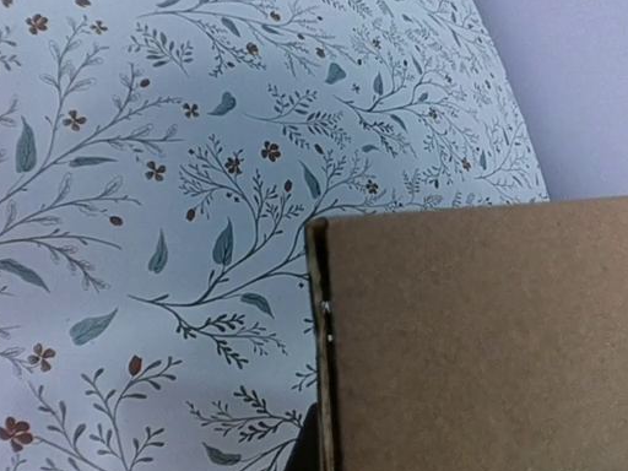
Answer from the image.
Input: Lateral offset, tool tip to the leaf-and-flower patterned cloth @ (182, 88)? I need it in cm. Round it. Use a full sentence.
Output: The side-to-side move that centers the gripper on the leaf-and-flower patterned cloth @ (182, 88) is 11 centimeters to the left.
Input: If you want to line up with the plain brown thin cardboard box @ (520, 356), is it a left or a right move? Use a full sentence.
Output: To reach the plain brown thin cardboard box @ (520, 356), the hand has to go right.
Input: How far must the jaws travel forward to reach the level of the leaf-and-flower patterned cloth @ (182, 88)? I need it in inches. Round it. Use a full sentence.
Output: The forward offset of the leaf-and-flower patterned cloth @ (182, 88) from the gripper's fingertips along the gripper's axis is 9 inches.
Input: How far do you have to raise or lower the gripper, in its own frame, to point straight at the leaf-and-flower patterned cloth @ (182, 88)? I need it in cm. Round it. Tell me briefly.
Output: It's 5 centimeters up in the gripper's frame.
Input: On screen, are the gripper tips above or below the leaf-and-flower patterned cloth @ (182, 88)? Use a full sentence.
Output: In the 2D image, the gripper tips are below the leaf-and-flower patterned cloth @ (182, 88).
